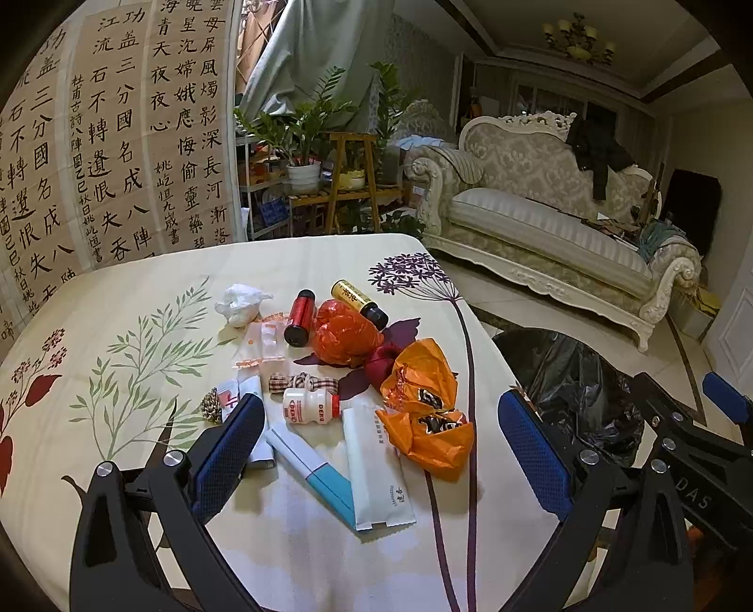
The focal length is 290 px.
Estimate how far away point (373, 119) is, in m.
1.460
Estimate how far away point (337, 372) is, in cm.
23.7
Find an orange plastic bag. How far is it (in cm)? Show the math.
Pixel: (346, 336)
Edge pixels: (323, 361), (360, 313)
Size in the image = sqrt((360 - 323)**2 + (361 - 313)**2) = 61 px
Actual size ~ 4.8 cm
Depth = focal length * actual size / size in the image = 290 * 4.8 / 61 = 22.8 cm
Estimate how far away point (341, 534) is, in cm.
13.4
